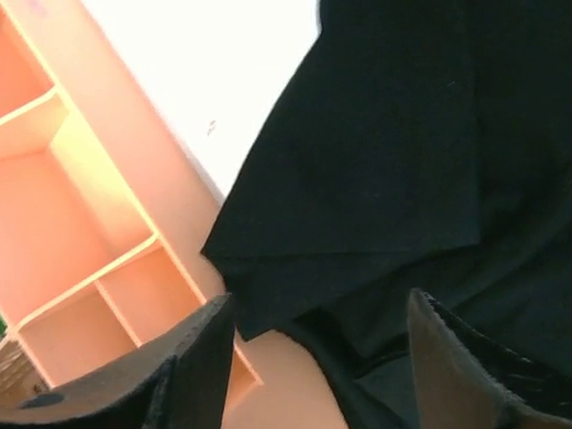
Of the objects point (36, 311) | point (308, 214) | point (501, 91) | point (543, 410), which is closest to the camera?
point (543, 410)

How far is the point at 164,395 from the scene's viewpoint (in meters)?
0.082

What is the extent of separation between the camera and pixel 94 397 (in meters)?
0.075

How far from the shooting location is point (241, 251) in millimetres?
216

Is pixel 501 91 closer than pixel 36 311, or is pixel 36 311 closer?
pixel 501 91

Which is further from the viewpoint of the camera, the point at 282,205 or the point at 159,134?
the point at 159,134

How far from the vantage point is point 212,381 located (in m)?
0.113

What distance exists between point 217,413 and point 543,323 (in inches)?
4.76

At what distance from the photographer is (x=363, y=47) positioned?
180mm

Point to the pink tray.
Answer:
(27, 189)

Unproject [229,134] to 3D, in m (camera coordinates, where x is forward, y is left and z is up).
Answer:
(0.241, 0.026, 0.038)

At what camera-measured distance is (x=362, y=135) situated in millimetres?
186

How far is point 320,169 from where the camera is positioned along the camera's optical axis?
0.638 feet

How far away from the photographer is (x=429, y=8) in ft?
0.557

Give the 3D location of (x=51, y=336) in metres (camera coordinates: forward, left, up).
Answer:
(0.229, 0.105, -0.055)

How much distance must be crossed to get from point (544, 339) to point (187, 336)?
0.431ft

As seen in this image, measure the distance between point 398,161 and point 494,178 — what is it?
3.5cm

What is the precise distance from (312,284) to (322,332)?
0.035 meters
